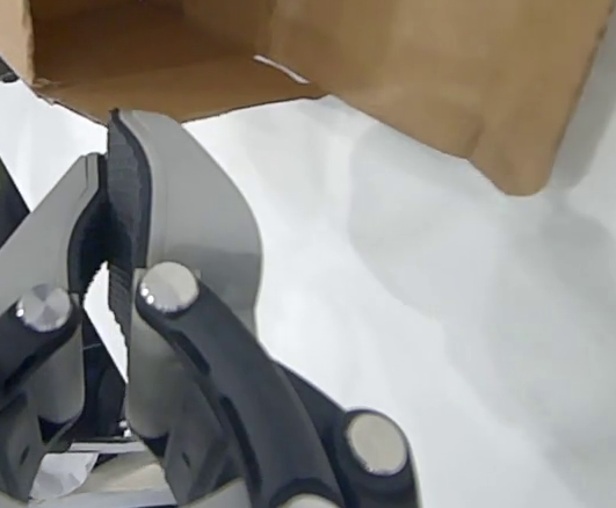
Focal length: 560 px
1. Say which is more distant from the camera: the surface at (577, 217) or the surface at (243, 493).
The surface at (577, 217)
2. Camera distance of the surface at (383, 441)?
3.1 inches
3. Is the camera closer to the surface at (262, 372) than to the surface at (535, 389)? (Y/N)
Y
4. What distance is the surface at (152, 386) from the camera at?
3.4 inches
